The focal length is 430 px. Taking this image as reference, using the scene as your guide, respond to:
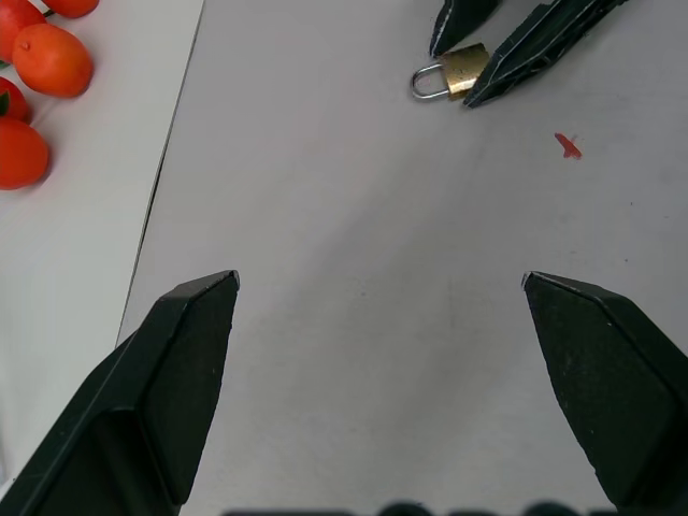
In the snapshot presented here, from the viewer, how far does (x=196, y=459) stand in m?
0.074

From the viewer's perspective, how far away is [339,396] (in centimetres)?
18.0

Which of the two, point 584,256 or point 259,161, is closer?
point 584,256

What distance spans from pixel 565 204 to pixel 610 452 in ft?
0.418

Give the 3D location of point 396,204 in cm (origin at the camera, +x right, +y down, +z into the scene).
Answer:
(2.4, -2.5, 19.4)

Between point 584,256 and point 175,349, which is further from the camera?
point 584,256

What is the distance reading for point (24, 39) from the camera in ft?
0.854

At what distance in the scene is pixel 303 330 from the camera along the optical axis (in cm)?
19.1

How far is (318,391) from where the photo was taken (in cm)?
18.2

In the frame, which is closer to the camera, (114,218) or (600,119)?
(600,119)

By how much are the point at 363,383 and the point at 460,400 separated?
4.0 cm

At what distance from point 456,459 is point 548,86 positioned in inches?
6.38

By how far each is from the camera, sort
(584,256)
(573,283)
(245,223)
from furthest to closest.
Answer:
(245,223), (584,256), (573,283)

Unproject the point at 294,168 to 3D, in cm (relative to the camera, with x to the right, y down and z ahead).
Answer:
(-2.4, -4.6, 21.2)

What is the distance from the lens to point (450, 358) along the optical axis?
0.169m

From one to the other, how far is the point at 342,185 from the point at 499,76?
85mm

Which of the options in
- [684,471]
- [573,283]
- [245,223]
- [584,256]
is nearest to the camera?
[684,471]

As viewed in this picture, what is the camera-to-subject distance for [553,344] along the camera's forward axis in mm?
91

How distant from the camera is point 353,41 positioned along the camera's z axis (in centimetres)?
21.9

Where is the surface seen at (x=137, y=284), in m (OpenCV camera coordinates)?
(-0.108, 0.012, 0.223)

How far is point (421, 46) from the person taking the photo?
0.684 feet

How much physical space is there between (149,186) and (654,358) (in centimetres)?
23.8

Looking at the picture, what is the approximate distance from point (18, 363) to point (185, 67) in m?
0.191
